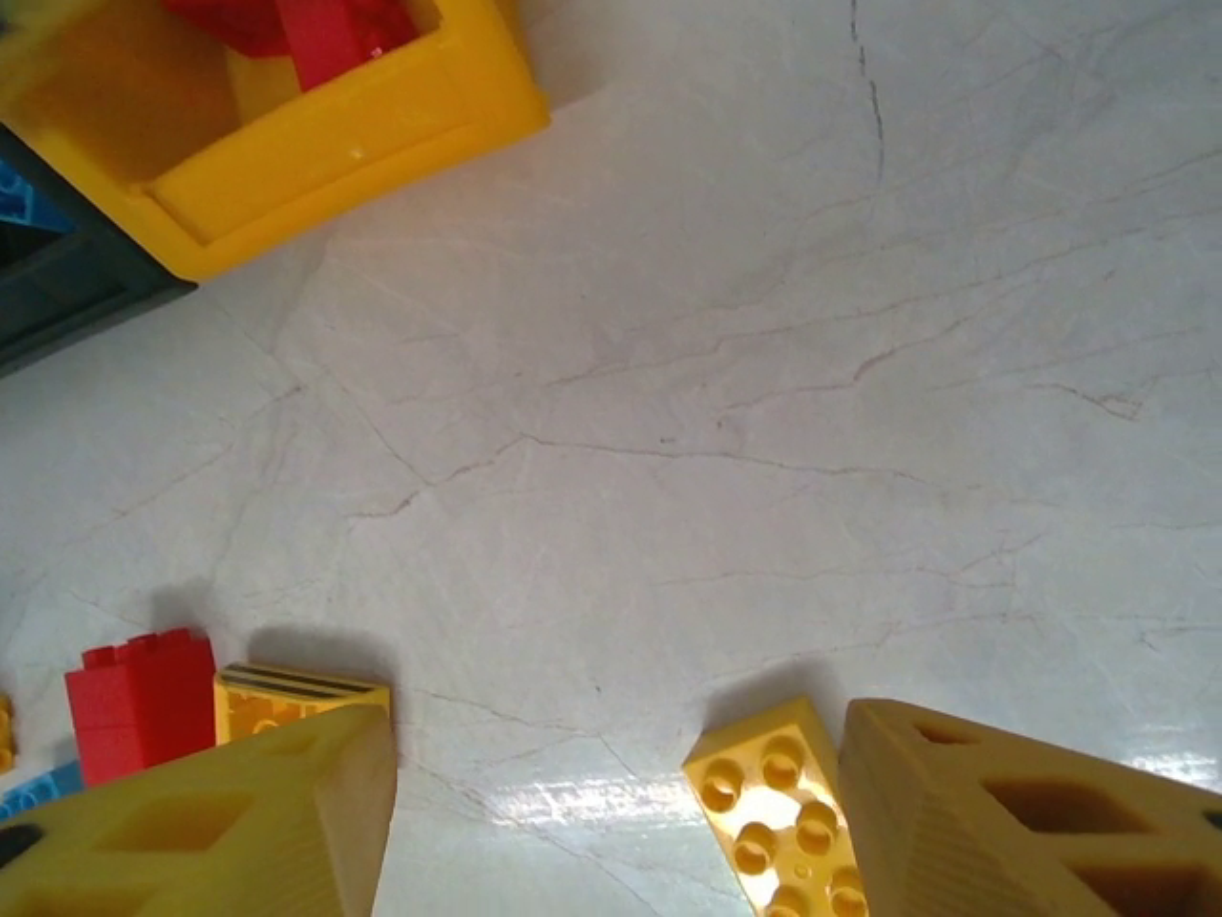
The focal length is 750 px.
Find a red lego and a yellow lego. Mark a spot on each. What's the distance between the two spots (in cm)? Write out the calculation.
Red lego: at (142, 692), depth ≈ 23.8 cm
Yellow lego: at (256, 698), depth ≈ 22.9 cm
Offset in the image plane ≈ 4.1 cm
Depth offset = 23.8 − 22.9 = 0.9 cm
Straight-line distance = √(offset in the image plane² + depth offset²) = √(4.1² + 0.9²) = 4.2 cm
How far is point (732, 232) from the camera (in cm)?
18.8
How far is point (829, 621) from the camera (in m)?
0.185
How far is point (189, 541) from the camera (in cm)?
26.4
